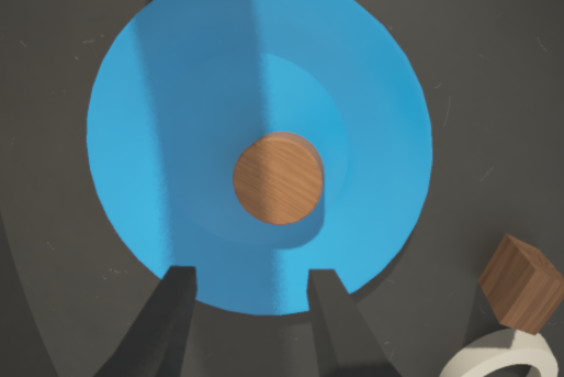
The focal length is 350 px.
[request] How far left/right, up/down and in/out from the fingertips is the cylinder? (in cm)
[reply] 1 cm to the right, 0 cm up and 9 cm forward, gripper frame.
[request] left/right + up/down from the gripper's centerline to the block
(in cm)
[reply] Correction is 15 cm to the right and 4 cm down.
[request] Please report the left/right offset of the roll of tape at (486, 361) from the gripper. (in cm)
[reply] That's 17 cm to the right.
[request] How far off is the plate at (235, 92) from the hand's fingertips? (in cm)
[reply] It's 13 cm.
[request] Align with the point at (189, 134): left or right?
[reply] For the point at (189, 134), it's left.
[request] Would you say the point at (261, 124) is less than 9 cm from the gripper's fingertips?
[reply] no
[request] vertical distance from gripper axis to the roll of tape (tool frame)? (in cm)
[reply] Looks like 12 cm down.
